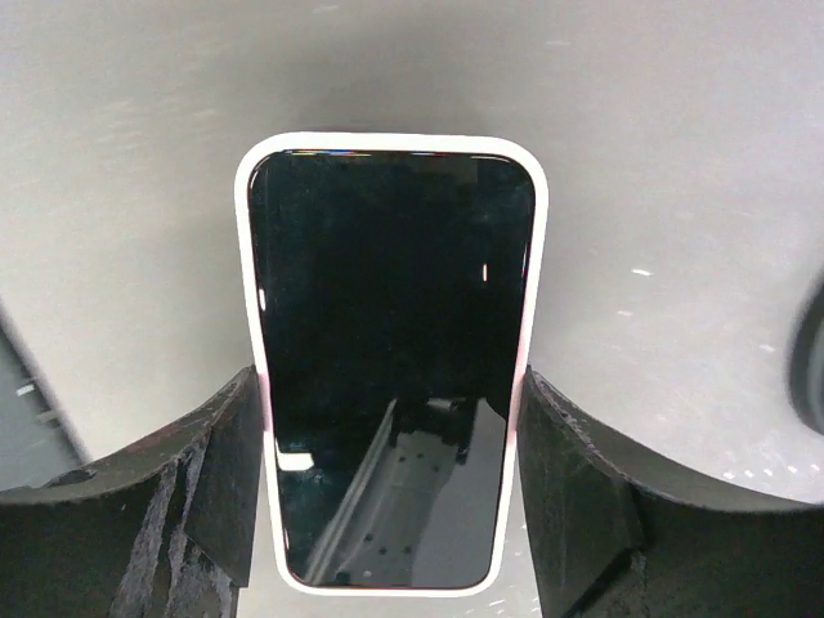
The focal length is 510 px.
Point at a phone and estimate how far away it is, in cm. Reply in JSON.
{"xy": [390, 335], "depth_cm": 12.8}
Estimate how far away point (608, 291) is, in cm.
17.9
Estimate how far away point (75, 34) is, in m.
0.116
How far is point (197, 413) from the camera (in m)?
0.105
